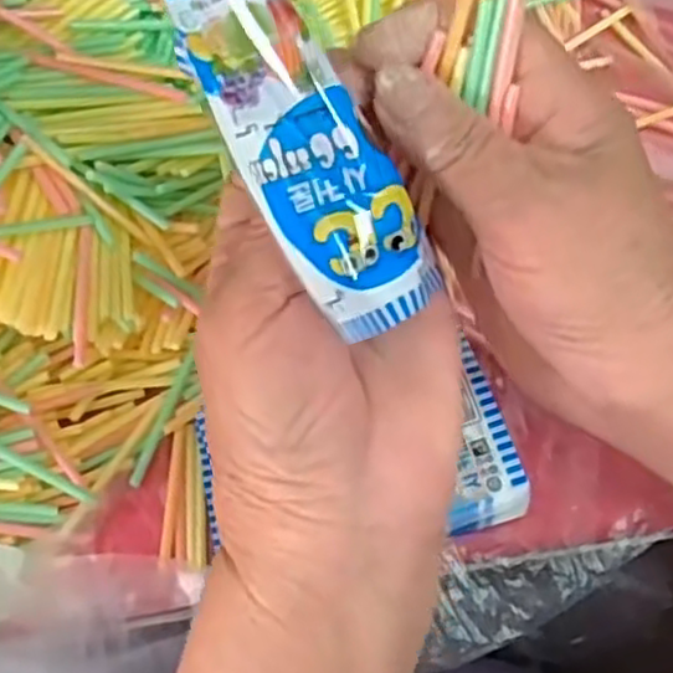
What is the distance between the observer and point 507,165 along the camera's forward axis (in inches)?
8.56

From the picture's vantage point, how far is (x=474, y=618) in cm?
29.3

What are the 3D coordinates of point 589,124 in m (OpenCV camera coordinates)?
(0.068, -0.057, 0.225)

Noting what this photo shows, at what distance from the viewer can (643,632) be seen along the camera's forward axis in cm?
41.5

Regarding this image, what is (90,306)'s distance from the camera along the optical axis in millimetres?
301

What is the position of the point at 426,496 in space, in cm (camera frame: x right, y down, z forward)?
(2.3, 4.1, 21.5)

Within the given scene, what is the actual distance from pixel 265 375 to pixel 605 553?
0.534 feet

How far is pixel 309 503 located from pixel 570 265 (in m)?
0.089

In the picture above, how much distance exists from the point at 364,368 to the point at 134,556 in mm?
126

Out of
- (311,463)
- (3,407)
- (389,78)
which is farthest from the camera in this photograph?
(3,407)

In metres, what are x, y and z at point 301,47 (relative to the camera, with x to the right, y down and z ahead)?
(-0.009, -0.073, 0.210)

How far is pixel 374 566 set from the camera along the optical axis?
0.209m

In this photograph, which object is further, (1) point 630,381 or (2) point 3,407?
(2) point 3,407

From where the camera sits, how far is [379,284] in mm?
225

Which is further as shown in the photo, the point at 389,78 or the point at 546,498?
the point at 546,498

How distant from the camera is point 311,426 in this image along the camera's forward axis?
0.206m

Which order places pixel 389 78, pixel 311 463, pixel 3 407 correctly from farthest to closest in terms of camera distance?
1. pixel 3 407
2. pixel 389 78
3. pixel 311 463

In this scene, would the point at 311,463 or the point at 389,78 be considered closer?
the point at 311,463

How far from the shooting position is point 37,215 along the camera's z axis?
0.305 metres

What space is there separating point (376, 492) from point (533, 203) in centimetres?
8.3

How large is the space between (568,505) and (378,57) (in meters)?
0.175

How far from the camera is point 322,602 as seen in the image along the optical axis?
0.678 ft

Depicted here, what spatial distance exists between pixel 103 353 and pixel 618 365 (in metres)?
0.184
